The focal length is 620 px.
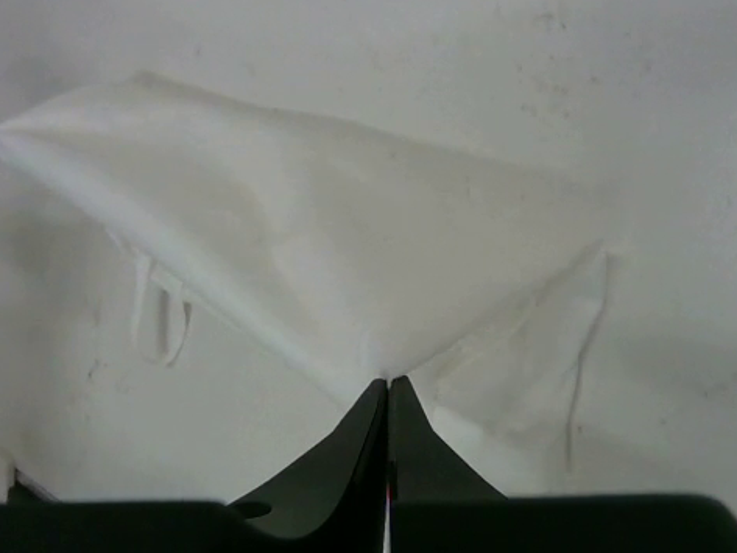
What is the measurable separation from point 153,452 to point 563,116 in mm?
333

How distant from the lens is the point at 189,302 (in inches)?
14.98

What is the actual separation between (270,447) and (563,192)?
206 millimetres

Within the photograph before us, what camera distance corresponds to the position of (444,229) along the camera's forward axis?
256 mm

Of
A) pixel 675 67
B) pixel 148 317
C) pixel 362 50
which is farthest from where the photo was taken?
pixel 148 317

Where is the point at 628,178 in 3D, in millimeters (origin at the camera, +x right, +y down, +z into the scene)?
(90, -34, 208)

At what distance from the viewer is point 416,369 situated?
26.3 centimetres

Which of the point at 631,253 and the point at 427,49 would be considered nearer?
the point at 631,253

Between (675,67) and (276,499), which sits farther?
(675,67)

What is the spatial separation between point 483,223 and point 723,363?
0.333ft

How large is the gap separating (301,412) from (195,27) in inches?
9.25

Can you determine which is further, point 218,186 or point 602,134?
point 218,186

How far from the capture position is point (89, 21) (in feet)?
1.523

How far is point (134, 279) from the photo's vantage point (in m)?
0.423

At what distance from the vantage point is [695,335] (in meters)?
0.192

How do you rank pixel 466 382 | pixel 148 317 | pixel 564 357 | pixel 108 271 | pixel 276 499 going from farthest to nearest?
pixel 108 271, pixel 148 317, pixel 466 382, pixel 564 357, pixel 276 499

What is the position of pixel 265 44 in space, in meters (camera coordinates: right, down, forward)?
(-0.054, -0.122, 0.335)

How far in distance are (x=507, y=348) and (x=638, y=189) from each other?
76mm

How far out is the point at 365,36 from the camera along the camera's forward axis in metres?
0.288

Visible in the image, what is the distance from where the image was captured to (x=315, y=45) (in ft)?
1.016

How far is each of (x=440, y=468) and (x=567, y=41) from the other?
18.7 centimetres

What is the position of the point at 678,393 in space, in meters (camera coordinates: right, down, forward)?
(0.103, 0.039, 0.195)

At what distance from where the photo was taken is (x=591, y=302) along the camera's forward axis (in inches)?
8.49
